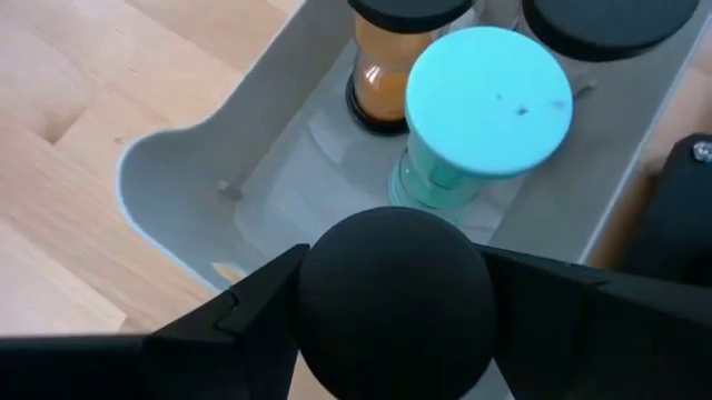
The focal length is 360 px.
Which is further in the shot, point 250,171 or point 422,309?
point 250,171

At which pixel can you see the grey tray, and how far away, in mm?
(178, 190), 142 mm

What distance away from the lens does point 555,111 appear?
0.309ft

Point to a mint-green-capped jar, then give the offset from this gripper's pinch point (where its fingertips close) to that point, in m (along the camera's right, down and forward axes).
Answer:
(488, 100), offset (0.025, -0.045, -0.014)

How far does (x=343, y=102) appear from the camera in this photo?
0.204 m

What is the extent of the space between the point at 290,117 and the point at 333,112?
24 mm

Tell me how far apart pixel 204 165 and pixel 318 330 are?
0.104 metres

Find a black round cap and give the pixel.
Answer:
(396,290)

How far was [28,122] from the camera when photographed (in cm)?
20.9

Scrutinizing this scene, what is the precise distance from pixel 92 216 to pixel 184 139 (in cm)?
10.5

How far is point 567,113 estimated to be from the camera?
0.309 ft

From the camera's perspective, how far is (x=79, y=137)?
0.206m

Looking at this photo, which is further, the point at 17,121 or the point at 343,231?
the point at 17,121

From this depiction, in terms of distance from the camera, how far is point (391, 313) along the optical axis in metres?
0.076

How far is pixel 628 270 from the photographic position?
0.166 m

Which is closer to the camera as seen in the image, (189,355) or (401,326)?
(189,355)

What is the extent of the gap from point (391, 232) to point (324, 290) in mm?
20

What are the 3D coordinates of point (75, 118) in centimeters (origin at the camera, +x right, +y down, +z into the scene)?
(-16.3, -4.7, 20.9)

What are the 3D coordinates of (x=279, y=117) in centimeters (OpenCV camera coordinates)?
(-3.9, -4.3, 18.9)

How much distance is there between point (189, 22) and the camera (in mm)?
220
